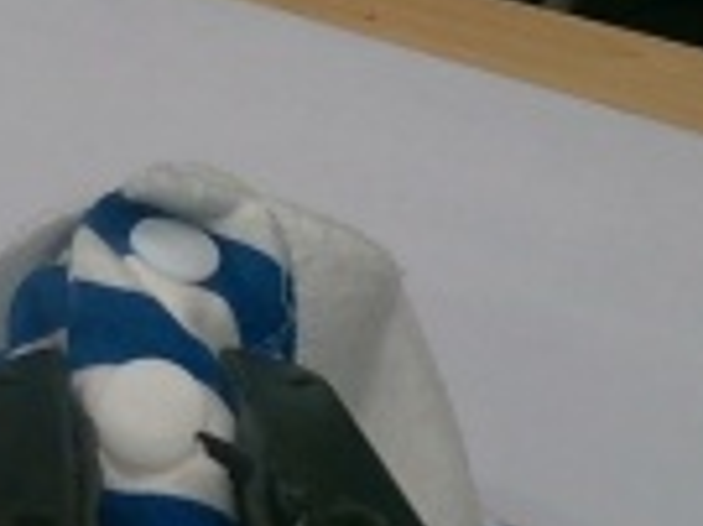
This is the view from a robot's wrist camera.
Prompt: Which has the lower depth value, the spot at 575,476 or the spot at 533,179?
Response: the spot at 575,476

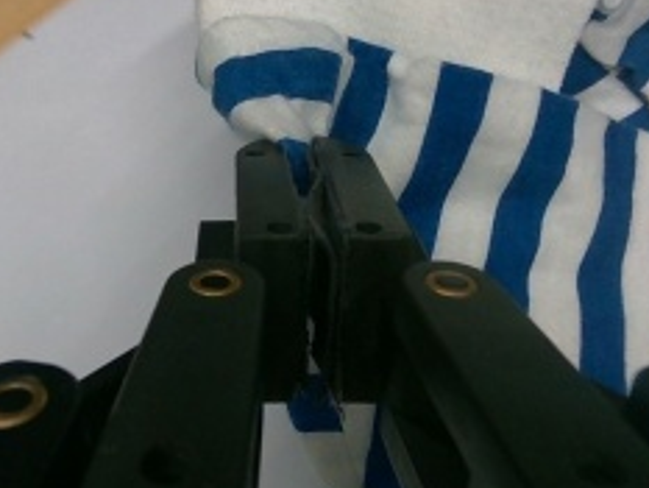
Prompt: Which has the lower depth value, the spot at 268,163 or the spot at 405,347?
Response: the spot at 405,347

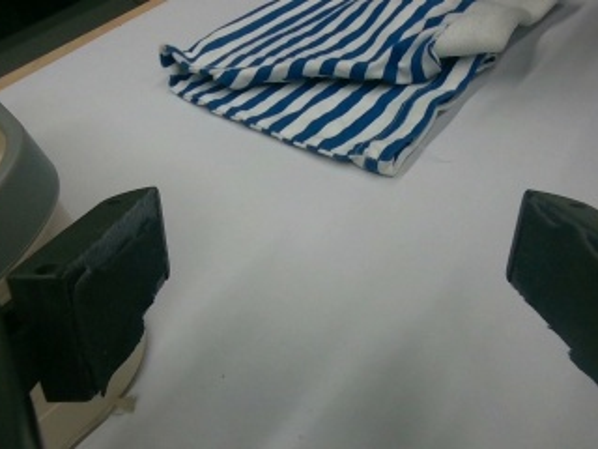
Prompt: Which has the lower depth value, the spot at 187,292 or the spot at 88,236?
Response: the spot at 88,236

